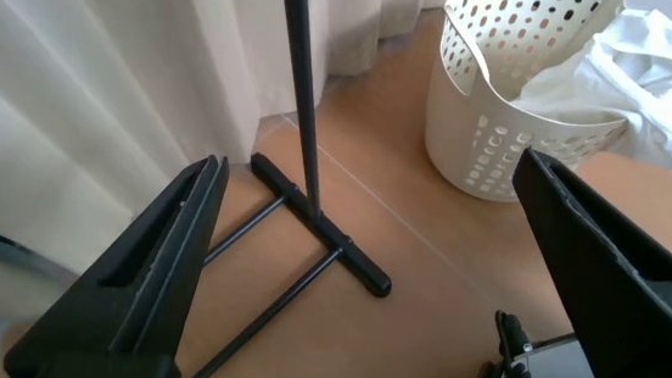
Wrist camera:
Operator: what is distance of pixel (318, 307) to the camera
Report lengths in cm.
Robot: about 76.2 centimetres
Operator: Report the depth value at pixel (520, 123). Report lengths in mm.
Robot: about 589 millimetres
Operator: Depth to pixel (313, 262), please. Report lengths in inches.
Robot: about 31.6 inches
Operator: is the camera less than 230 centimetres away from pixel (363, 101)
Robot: yes
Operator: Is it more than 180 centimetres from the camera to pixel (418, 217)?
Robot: no
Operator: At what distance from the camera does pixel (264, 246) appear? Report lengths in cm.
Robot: about 82.0 centimetres
